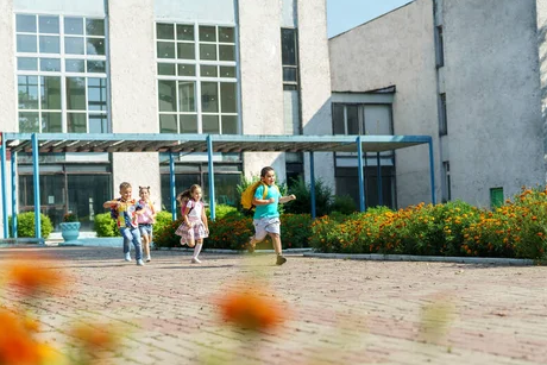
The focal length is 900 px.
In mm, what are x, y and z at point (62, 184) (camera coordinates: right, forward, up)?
(-8290, 35188, -93)

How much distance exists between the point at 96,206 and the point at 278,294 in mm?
26638

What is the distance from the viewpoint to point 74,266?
1647cm

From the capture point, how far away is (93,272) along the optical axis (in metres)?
14.6

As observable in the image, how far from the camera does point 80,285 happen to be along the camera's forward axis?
11.8 metres

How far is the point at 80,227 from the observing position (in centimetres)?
3354

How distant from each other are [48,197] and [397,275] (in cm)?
2479

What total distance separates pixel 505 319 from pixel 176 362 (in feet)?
10.2

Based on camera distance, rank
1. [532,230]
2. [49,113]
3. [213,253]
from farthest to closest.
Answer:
[49,113], [213,253], [532,230]

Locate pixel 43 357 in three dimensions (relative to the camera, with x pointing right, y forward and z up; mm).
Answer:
(-511, 1983, -388)

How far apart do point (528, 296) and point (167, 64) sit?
29866 mm

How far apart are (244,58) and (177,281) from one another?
88.8 ft

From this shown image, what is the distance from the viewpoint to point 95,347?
7.14 ft

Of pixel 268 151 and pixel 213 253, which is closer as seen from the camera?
pixel 213 253

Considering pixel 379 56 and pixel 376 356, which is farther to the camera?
pixel 379 56

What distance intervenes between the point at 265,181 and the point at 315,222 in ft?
16.1

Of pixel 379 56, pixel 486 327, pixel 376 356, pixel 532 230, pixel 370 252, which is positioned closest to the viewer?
pixel 376 356

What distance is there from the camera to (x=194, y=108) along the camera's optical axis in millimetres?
37690

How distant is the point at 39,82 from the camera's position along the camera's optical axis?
35.3 meters

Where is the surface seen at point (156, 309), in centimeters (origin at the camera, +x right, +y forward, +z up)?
(-112, 855, -122)

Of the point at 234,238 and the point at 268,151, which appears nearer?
the point at 234,238

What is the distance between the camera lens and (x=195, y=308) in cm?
852

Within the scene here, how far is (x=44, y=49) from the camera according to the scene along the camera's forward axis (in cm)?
3542
